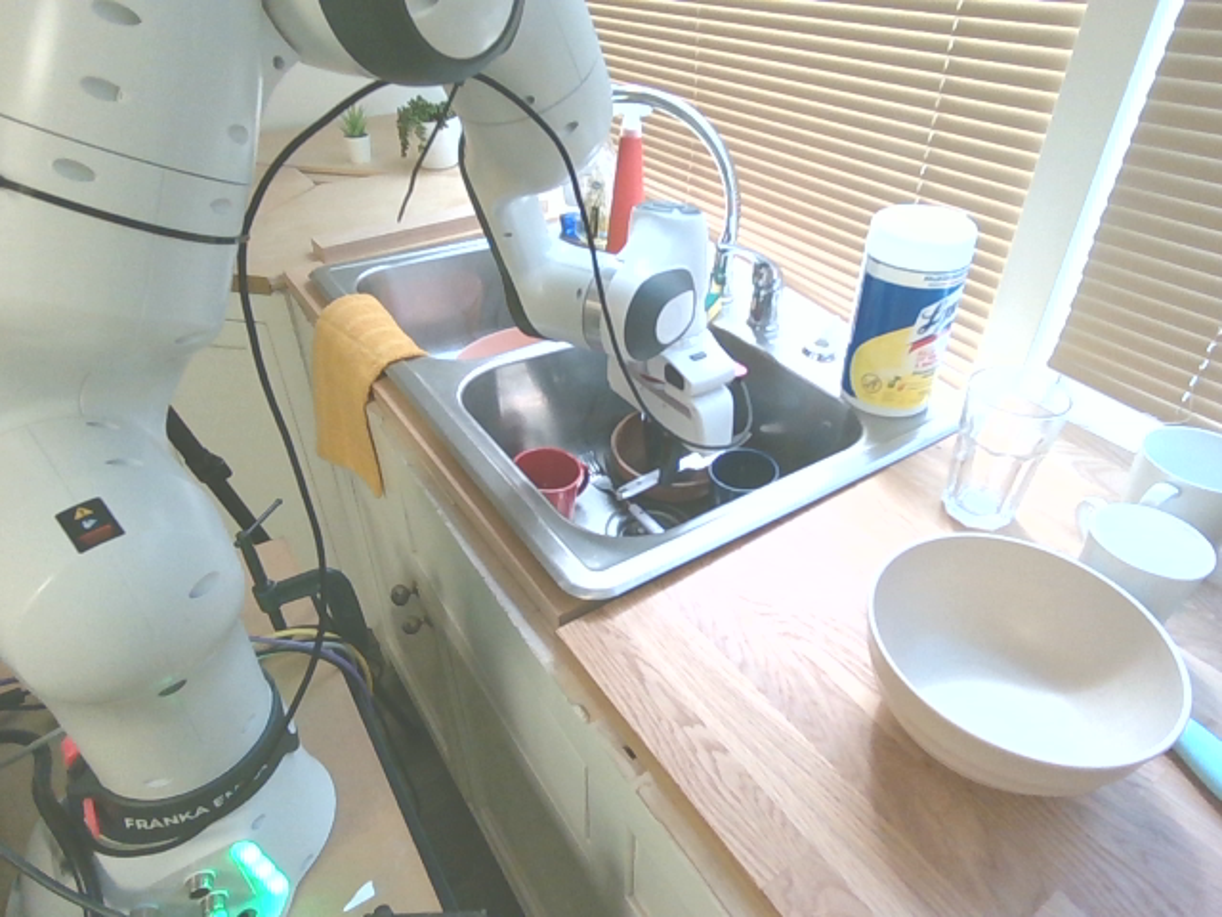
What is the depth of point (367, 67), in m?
0.363
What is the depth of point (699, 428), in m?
0.796
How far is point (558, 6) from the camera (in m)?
0.451
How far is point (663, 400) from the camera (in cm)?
85.0
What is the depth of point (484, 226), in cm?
66.5
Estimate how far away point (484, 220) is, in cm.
65.7
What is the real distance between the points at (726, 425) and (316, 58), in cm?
53.0
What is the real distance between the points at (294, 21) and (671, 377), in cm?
49.7
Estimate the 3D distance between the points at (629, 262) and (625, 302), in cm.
4.5
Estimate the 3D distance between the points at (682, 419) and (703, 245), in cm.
18.7
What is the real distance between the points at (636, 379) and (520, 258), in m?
0.239
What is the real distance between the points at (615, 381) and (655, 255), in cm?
25.0
